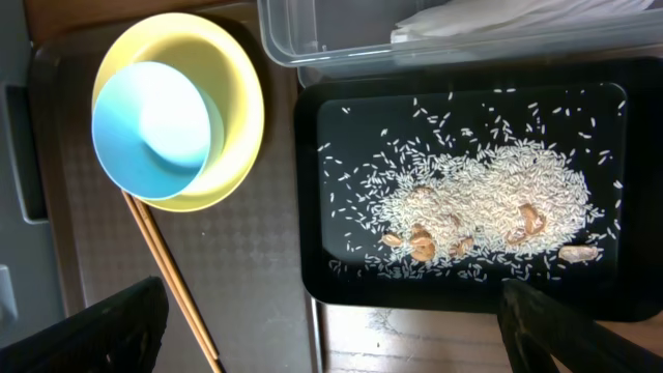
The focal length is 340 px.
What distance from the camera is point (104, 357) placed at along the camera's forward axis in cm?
6.9

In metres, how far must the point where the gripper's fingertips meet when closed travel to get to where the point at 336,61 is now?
0.164

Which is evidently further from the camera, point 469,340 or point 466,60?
point 469,340

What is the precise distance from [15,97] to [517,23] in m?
0.488

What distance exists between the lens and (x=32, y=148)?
366mm

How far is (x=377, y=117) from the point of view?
0.300m

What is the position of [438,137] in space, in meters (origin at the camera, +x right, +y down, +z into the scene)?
(0.095, -0.041, 0.290)

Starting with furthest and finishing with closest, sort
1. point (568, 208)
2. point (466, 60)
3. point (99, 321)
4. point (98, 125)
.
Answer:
point (98, 125) > point (568, 208) > point (466, 60) > point (99, 321)

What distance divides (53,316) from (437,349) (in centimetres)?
42.3

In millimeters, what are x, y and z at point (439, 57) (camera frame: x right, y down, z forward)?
(77, -88, 231)

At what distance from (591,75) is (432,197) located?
0.151 meters

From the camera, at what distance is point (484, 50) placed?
23.1 centimetres

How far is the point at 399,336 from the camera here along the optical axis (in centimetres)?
32.4

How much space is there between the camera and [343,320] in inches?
13.14

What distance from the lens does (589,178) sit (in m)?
0.270

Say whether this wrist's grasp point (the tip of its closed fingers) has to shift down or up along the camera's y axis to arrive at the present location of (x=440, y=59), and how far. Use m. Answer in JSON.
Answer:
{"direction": "up", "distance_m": 0.126}

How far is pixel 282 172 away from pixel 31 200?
283mm

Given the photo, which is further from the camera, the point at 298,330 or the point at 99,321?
the point at 298,330

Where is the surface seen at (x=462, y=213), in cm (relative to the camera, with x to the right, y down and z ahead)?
(11.6, 2.5, 29.0)

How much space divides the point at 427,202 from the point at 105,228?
0.348m

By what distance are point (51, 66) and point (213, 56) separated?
0.200m

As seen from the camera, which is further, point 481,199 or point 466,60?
point 481,199

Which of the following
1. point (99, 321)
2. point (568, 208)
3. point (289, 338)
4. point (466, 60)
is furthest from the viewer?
point (289, 338)

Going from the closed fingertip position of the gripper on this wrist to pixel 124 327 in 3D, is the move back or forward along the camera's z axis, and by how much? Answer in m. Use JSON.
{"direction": "back", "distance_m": 0.019}

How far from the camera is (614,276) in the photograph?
0.275 metres

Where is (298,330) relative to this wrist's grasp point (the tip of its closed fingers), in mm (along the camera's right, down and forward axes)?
(-30, 112, 245)

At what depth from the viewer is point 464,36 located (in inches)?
8.91
